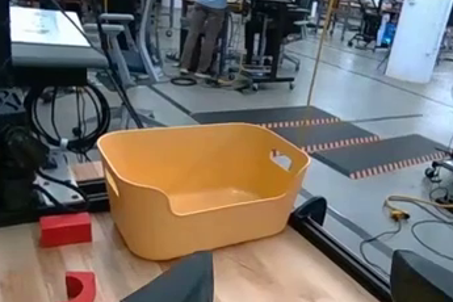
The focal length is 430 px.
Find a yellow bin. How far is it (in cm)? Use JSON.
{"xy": [204, 180], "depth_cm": 70.9}
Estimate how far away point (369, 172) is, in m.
3.30
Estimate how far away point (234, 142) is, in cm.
70.9
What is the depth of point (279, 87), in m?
5.27
